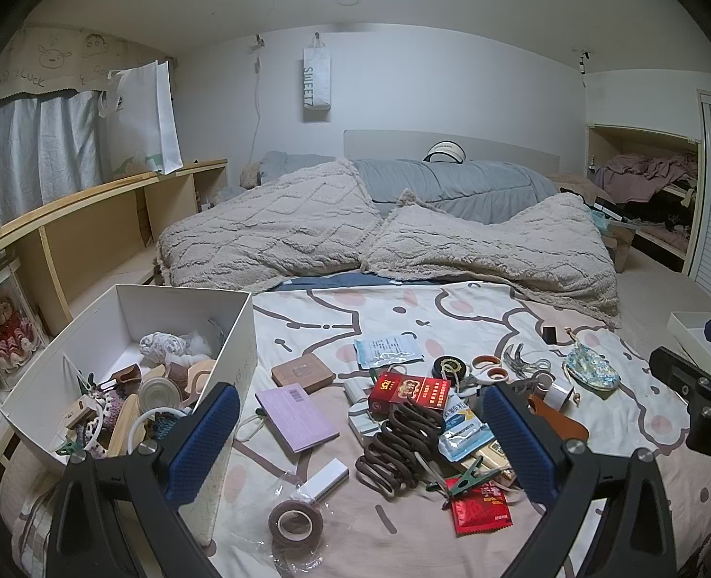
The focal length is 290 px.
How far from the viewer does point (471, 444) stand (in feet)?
0.83

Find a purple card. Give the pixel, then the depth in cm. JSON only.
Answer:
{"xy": [298, 417], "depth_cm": 31.0}

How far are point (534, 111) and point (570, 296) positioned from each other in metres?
1.18

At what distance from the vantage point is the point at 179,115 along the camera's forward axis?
1.06 m

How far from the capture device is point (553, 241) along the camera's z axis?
1.988ft

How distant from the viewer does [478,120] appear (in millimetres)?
1136

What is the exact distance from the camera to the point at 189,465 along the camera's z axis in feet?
0.21

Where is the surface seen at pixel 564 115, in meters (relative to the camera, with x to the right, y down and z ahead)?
(1.129, -0.967, 1.071)

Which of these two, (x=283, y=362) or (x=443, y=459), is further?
(x=283, y=362)

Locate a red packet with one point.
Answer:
(412,391)

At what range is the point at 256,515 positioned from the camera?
205 mm

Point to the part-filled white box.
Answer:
(229, 318)

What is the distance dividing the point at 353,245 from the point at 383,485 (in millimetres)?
625

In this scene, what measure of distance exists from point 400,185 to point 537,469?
3.251 ft

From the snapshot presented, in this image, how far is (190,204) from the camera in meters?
0.94

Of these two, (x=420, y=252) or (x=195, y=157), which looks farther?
(x=195, y=157)

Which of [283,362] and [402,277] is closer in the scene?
[283,362]

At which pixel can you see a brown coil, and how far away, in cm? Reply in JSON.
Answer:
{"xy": [400, 444], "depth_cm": 25.4}

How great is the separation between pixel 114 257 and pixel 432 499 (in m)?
1.11

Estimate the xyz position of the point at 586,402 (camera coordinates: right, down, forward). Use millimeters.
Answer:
(331, 158, 295)

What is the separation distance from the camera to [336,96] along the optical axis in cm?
108.8
